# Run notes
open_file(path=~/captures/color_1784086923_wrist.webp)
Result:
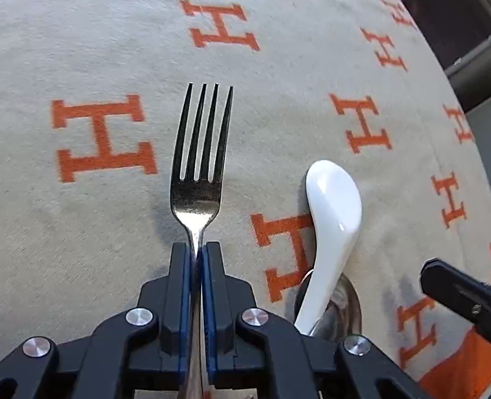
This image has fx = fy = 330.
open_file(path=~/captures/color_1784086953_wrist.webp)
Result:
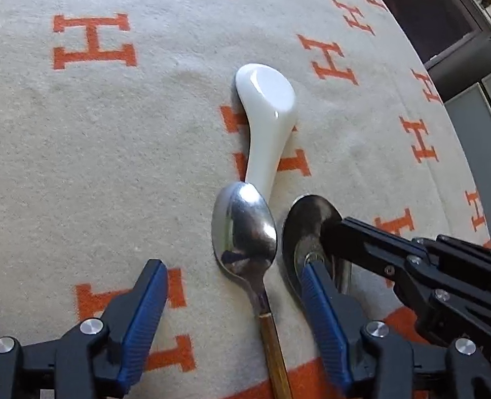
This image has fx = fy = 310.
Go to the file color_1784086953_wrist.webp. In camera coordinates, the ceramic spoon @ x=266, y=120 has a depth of 15.2 cm.
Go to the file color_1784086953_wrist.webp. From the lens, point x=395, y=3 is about 65.4 cm away.
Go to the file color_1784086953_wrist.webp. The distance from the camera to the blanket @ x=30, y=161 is 11.2 cm.
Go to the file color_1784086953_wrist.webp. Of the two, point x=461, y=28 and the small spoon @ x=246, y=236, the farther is point x=461, y=28.
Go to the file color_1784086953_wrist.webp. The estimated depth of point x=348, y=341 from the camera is 7.4 cm.
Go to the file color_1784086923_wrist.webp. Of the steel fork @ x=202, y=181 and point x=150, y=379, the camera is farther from the steel fork @ x=202, y=181.
